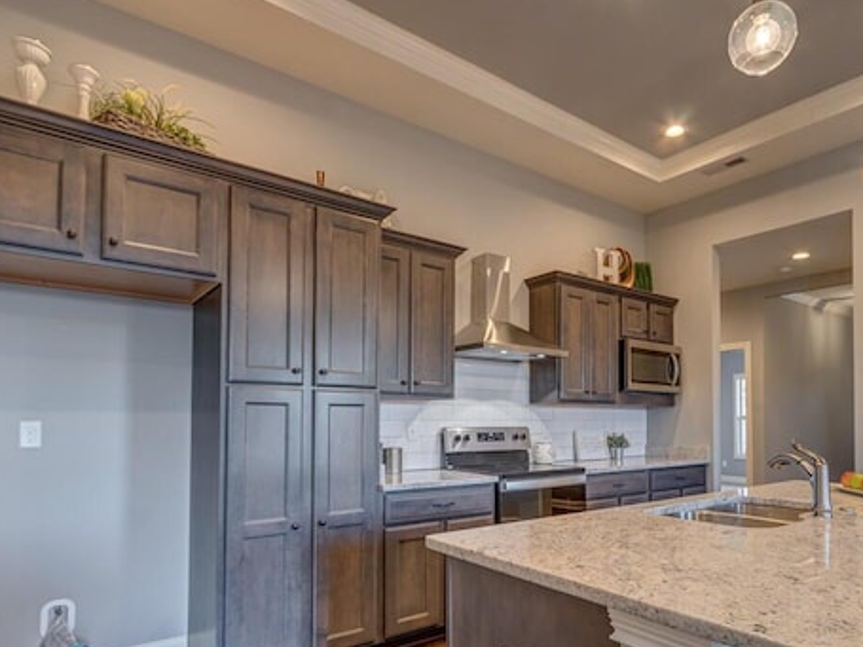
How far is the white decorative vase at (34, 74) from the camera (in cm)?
221.9
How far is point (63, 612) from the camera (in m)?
2.537
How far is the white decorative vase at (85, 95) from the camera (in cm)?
235.4
